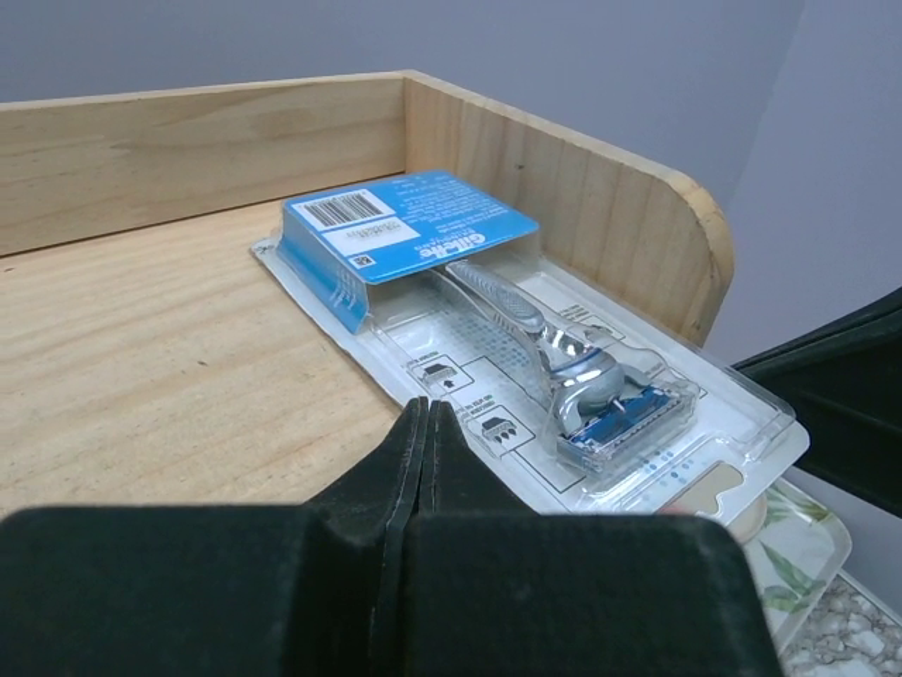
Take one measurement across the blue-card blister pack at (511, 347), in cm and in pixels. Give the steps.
Actual size ≈ 18.8 cm
Opposite edges: (305, 196), (738, 514)
Size in pixels = √((738 − 305)² + (514 − 196)²) = 537 px
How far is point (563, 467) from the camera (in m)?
0.15
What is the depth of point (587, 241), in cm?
22.7
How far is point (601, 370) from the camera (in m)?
0.17
